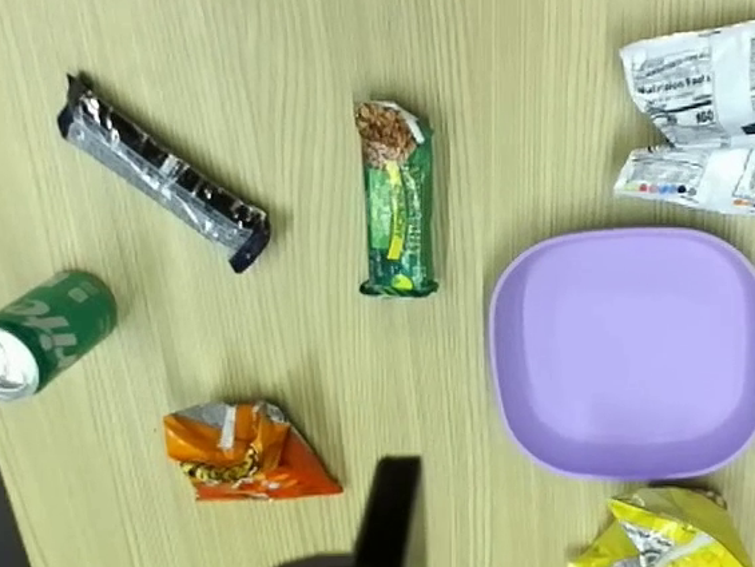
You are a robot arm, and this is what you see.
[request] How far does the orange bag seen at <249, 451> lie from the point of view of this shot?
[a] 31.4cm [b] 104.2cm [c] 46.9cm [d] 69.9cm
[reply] d
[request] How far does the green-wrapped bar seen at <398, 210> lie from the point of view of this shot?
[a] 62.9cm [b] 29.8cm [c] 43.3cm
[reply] a
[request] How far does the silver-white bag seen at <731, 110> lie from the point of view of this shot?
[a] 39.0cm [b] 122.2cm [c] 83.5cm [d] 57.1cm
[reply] d
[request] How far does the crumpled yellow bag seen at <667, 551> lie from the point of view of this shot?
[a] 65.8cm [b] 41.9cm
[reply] a
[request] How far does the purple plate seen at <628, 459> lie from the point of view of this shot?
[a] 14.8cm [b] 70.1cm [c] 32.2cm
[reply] b
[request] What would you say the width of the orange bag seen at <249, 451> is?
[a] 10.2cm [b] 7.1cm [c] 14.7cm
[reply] a
